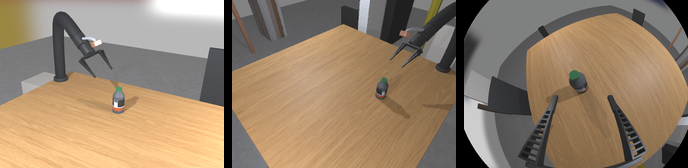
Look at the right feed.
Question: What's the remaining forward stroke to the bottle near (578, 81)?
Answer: 10.0 cm

